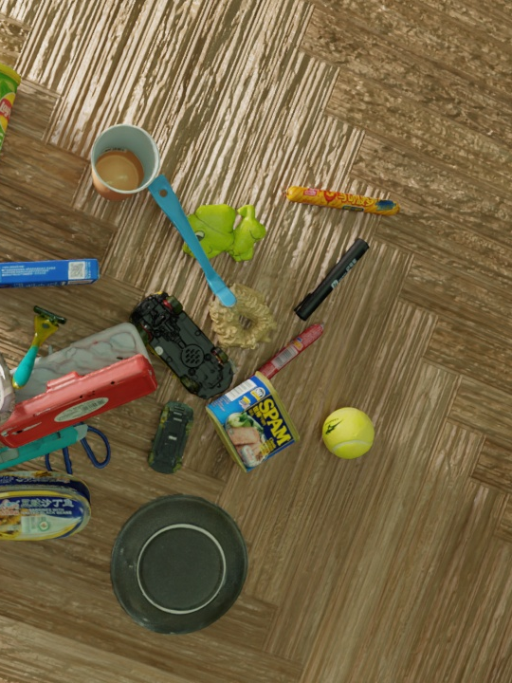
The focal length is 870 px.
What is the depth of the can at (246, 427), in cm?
108.8
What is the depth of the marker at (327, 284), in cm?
113.5
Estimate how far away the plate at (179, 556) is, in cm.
110.0
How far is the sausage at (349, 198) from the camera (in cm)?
113.5
